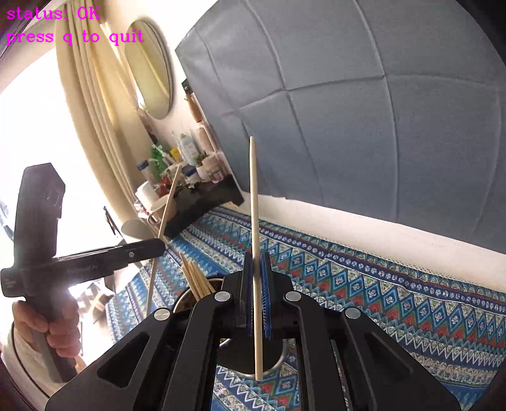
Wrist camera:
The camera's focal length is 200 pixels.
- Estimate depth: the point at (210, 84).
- Approx. 49.4 centimeters.
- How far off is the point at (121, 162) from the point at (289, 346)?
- Approx. 114.7 centimeters.
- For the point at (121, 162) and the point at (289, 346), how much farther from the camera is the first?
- Approx. 64.7 centimeters.
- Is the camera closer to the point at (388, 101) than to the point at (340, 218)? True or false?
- True.
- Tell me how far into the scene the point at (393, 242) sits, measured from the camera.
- Approx. 33.7 centimeters.
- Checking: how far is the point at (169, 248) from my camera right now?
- Approx. 63.3 centimeters.
